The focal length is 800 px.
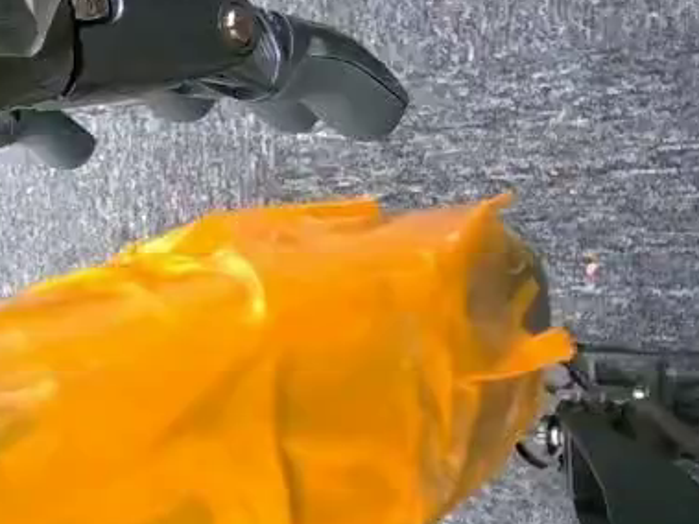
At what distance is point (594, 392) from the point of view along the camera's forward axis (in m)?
0.629

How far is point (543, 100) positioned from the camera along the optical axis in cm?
64.9

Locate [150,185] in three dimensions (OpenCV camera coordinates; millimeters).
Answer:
(-218, -84, 861)

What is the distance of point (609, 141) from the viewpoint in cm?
62.8

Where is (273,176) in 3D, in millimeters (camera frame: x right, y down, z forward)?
(-74, -81, 776)

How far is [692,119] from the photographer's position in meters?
0.600

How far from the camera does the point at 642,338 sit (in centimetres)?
62.9

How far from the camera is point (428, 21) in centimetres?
68.9

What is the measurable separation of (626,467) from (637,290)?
0.714 ft

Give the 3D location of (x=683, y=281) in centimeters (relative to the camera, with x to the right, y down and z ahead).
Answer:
(22.4, 1.5, 61.2)

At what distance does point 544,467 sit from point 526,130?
27.1cm

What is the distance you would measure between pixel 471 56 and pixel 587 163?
12.4 centimetres

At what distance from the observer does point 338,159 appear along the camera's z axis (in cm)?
74.1

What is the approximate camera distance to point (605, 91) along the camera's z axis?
626 millimetres

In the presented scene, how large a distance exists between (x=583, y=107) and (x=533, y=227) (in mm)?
93

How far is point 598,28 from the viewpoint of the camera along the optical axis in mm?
625
